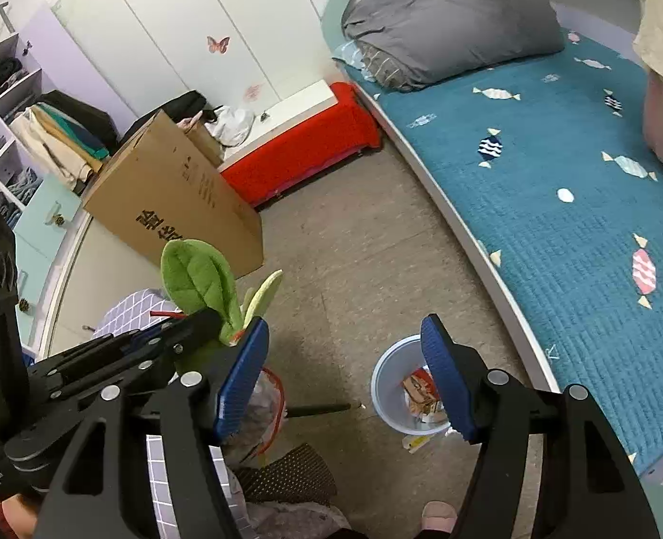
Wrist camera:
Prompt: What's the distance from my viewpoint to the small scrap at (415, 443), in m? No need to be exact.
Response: I'd say 0.76 m.

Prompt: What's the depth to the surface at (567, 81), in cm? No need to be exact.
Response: Estimated at 62 cm.

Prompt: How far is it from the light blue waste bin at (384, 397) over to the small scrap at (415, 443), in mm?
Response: I'd say 235 mm.

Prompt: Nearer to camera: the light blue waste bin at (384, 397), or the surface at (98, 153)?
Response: That's the light blue waste bin at (384, 397).

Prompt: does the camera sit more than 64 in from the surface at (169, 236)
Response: no

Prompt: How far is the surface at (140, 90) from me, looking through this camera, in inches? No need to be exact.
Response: The surface at (140, 90) sits about 45 in away.

